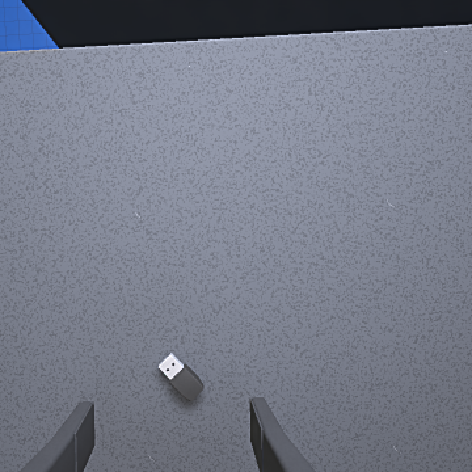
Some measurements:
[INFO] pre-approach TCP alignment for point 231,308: 1.4 in right and 1.4 in up
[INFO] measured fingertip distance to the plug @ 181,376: 2.7 in
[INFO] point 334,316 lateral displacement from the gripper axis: 4.2 in right
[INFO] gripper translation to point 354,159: 4.6 in right, 5.3 in up and 2.7 in forward
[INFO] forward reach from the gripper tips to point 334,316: 2.8 in
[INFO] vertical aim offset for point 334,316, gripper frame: 1.2 in up
